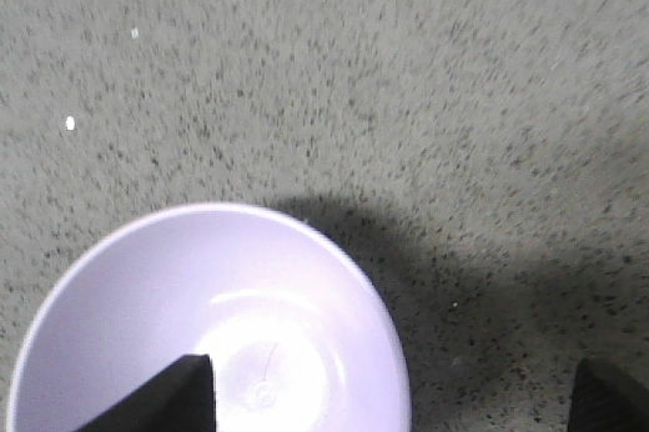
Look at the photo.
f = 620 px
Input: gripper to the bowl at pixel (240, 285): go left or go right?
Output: Going by the photo, left.
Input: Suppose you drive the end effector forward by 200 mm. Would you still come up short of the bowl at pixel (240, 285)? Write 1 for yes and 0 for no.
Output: 0
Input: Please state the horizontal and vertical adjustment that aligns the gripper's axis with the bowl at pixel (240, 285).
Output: Move the gripper 59 mm left and 26 mm down.
